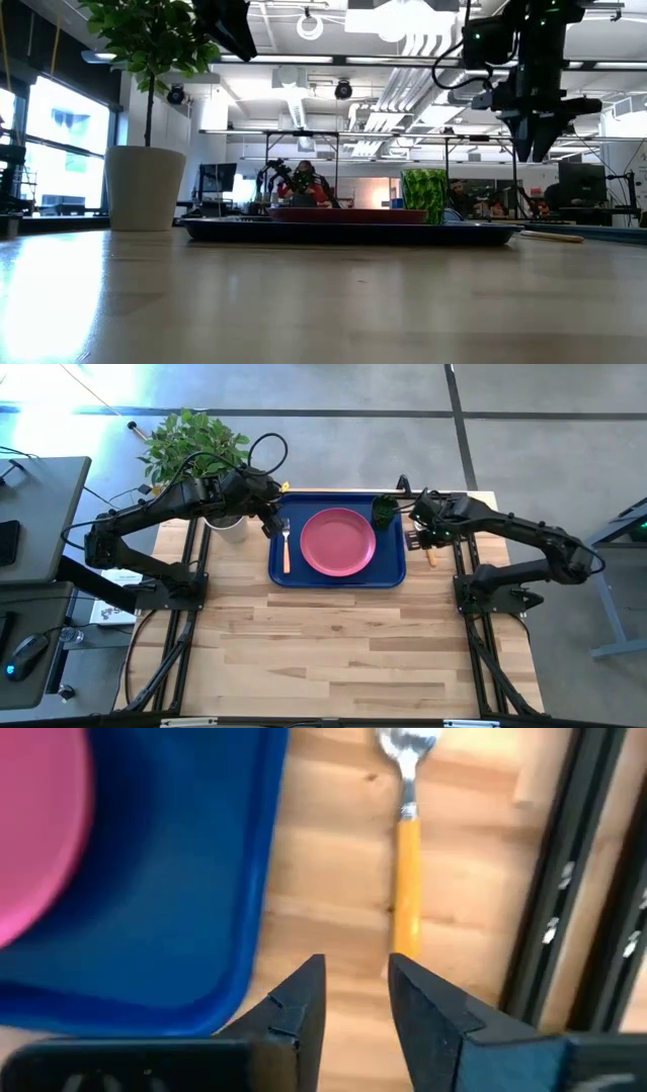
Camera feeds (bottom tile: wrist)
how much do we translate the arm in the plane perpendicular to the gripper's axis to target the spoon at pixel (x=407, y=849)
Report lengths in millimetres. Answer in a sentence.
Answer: The offset is 40 mm to the right and 18 mm up.
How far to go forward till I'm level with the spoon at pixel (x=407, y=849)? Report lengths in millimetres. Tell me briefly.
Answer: The spoon at pixel (x=407, y=849): 121 mm.
